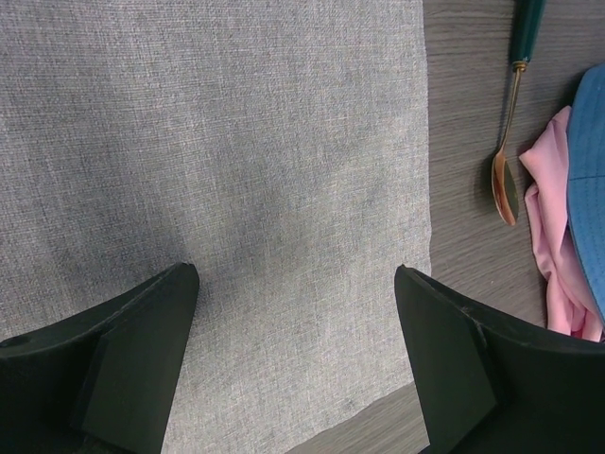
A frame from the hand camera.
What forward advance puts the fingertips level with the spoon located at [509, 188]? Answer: 9.3 cm
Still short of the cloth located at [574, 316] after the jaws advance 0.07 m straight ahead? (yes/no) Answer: No
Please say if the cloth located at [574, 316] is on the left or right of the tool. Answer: Right
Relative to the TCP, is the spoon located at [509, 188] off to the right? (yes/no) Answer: Yes
